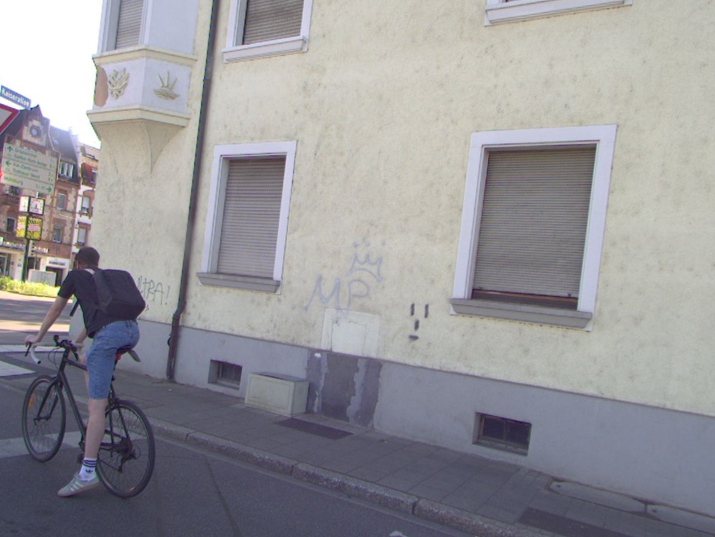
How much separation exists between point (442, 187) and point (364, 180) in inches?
42.1

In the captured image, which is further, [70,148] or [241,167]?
[70,148]

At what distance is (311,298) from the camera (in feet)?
25.7

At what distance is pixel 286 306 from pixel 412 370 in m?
2.05

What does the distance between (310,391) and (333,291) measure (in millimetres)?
1324

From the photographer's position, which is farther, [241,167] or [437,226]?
[241,167]

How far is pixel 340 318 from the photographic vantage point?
25.0 ft

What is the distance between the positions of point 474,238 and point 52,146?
69.2 m

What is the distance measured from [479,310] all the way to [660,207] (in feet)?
6.66

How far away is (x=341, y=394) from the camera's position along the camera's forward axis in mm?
7377

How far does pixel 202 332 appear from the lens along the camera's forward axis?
858 centimetres

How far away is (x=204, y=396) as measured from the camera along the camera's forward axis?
7958mm

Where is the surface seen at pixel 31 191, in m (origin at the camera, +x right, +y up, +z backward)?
(-6.08, 1.40, -10.50)

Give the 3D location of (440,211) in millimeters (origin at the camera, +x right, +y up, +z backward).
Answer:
(985, 656, -7150)

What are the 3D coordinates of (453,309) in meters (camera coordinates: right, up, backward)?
(1.14, -0.48, -6.97)

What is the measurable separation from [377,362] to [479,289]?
150 cm

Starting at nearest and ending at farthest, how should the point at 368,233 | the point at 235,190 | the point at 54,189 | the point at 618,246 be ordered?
the point at 618,246 → the point at 368,233 → the point at 235,190 → the point at 54,189

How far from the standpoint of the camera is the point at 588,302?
6.28 meters

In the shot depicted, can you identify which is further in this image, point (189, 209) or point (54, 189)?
point (54, 189)

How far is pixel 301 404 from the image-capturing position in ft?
24.2

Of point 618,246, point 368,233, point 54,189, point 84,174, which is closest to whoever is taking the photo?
point 618,246

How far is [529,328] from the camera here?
654 centimetres

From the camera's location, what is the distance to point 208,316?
28.3 feet
